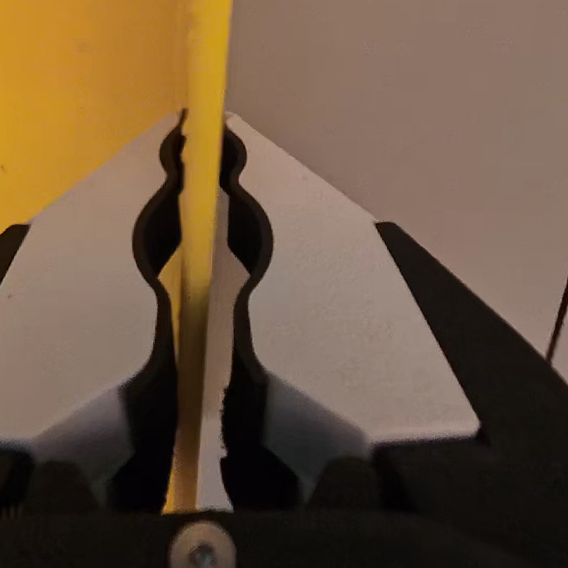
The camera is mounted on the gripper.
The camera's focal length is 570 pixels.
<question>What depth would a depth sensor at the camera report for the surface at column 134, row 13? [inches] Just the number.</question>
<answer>6.3</answer>
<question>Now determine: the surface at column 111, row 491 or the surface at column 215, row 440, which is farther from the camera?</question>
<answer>surface at column 215, row 440</answer>
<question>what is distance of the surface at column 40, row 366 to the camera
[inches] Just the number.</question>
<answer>2.8</answer>
